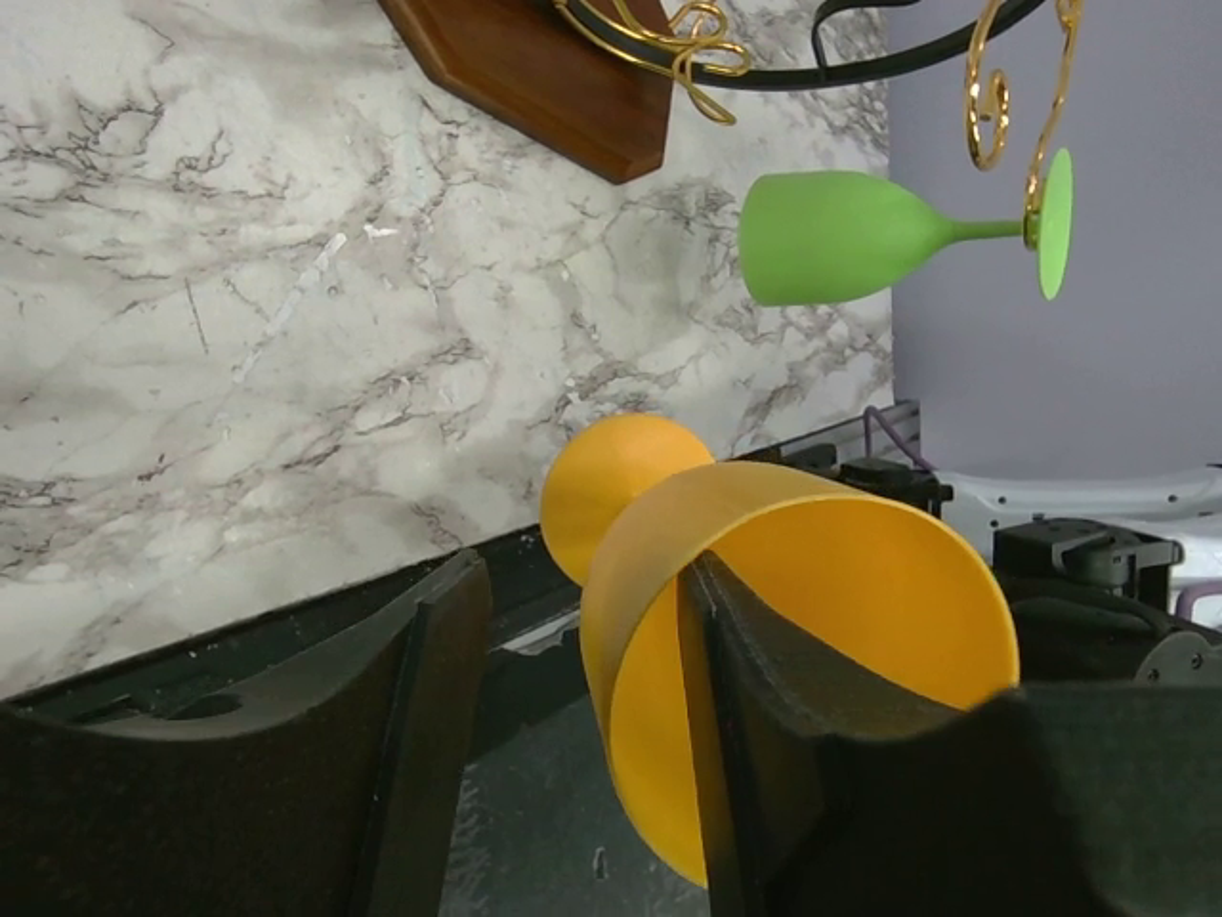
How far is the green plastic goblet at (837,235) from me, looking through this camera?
431 mm
